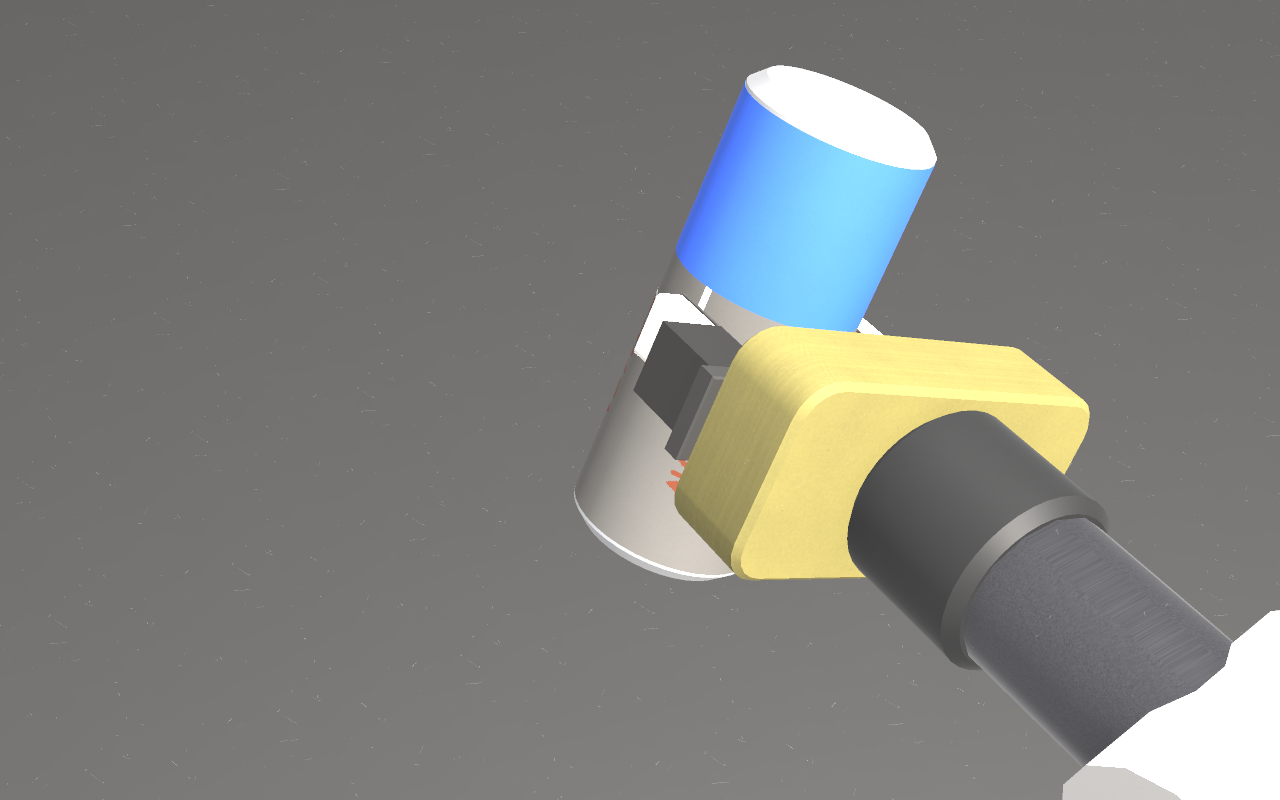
Question: Is the separation between the can located at (756,266) and the camera under 800 millimetres?
Answer: yes

Question: Is the separation between the spot at (346,503) and the camera under 1000 millimetres?
Answer: no

Question: Is the separation between the spot at (1031,629) and the camera under 200 millimetres?
Answer: no

